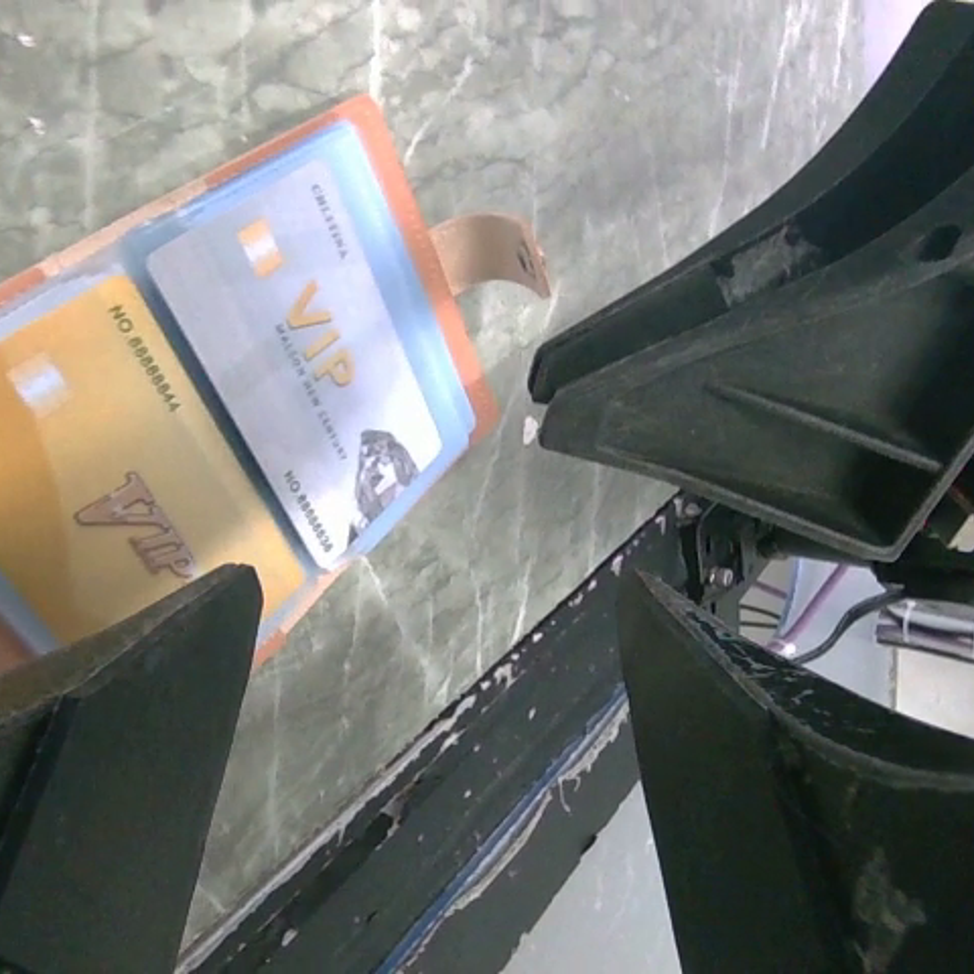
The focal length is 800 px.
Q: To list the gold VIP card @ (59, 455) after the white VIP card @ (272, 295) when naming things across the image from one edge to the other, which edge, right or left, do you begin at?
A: Right
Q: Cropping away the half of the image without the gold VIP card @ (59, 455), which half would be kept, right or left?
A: Left
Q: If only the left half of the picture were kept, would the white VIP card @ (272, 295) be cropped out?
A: No
